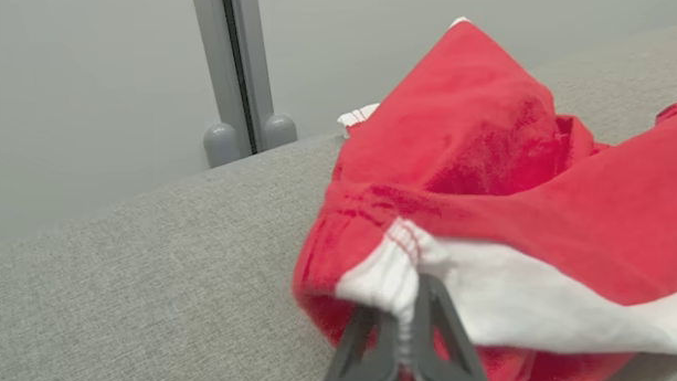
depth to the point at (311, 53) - 66.9 cm
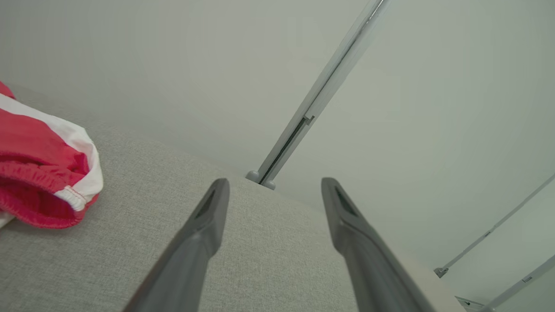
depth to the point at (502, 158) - 85.3 cm
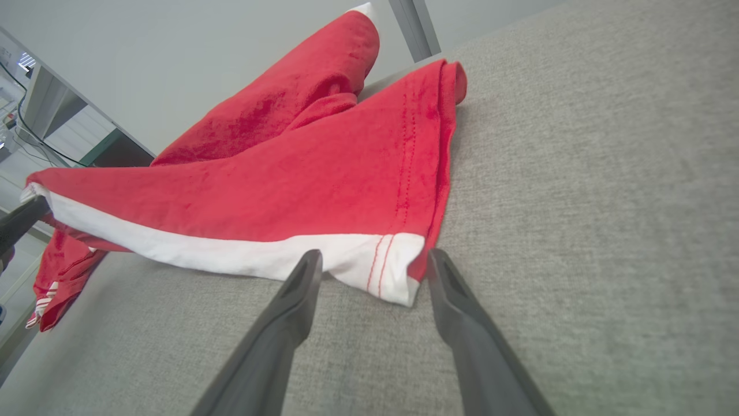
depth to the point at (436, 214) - 11.5 cm
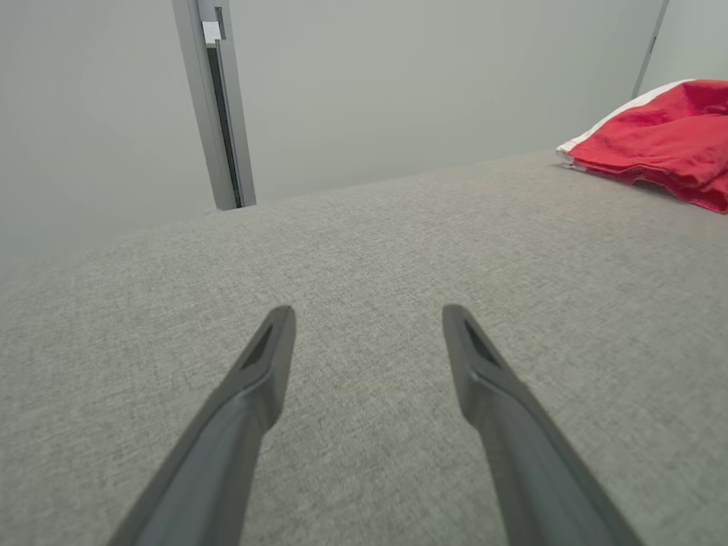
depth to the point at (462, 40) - 65.2 cm
